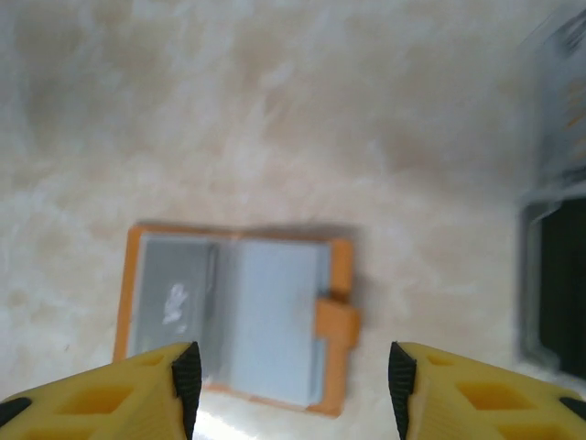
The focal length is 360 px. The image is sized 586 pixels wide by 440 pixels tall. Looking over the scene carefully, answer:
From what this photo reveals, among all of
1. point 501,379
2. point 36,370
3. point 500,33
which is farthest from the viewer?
point 36,370

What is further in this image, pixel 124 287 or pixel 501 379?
pixel 124 287

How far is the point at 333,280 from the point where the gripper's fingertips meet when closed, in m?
0.12

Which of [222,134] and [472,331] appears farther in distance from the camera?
[222,134]

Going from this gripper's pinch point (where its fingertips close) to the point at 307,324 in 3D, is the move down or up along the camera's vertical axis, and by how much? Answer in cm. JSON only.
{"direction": "down", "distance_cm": 2.3}

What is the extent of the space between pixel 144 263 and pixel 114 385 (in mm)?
187

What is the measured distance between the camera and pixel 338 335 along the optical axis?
0.20m

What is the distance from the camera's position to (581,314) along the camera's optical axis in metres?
0.17

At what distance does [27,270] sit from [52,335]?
5.5 cm

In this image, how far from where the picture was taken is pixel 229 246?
0.769ft

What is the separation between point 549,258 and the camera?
0.615ft

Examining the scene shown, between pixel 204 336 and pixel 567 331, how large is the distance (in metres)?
0.20

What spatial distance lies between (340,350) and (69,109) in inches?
10.74

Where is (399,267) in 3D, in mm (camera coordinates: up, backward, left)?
(-27, -221, -65)

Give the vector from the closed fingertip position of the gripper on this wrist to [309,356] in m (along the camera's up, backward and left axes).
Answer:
(-0.041, -0.114, -0.008)

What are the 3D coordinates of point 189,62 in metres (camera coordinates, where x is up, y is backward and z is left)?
(0.119, -0.265, 0.076)

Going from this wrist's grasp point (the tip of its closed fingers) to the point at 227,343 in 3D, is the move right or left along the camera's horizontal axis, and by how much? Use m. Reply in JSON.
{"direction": "left", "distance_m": 0.042}

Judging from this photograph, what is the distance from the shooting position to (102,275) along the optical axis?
10.28 inches

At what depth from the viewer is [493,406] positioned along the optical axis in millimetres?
70

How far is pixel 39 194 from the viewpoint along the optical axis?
0.918 ft

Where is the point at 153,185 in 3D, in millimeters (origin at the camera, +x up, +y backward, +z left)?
(28, -261, 101)

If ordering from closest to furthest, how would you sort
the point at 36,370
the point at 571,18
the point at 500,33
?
the point at 571,18
the point at 500,33
the point at 36,370

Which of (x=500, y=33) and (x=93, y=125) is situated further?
(x=93, y=125)

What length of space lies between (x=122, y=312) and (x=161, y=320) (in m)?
0.03

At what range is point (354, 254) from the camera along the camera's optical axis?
22.7cm

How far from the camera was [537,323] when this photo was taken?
191 millimetres
